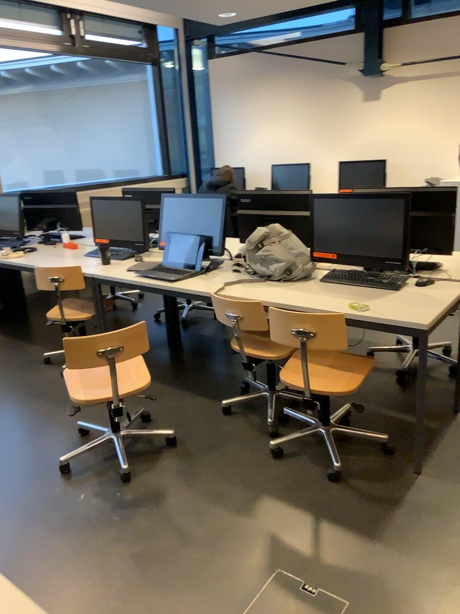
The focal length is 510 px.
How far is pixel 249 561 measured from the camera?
190 cm

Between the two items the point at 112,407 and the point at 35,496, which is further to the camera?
the point at 112,407

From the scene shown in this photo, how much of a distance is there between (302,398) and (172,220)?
1447 mm

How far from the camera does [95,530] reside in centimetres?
211

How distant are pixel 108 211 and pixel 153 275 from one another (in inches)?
38.1

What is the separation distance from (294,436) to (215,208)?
59.7 inches

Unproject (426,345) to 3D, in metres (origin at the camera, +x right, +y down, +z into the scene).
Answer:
(1.12, 0.26, 2.88)

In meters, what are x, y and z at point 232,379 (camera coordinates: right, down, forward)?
(0.02, 0.52, 3.39)

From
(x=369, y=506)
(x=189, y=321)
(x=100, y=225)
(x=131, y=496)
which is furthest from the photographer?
(x=189, y=321)

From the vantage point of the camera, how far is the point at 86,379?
8.19ft

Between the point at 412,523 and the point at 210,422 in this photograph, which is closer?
the point at 412,523

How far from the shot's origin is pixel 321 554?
191cm

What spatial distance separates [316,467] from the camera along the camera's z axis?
242 centimetres

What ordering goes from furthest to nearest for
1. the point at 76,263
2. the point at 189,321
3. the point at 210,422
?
the point at 189,321, the point at 76,263, the point at 210,422

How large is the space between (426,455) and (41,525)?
1787 mm

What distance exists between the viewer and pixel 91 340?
7.36 ft

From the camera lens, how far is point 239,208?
360cm

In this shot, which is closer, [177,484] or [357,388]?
[177,484]

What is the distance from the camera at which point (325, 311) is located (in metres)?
2.30

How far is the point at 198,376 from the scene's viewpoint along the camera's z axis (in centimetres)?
346

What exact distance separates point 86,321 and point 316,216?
5.76 feet

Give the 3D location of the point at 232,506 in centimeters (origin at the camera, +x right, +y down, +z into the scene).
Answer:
(1, 89, 220)

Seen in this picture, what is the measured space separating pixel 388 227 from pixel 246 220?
119cm
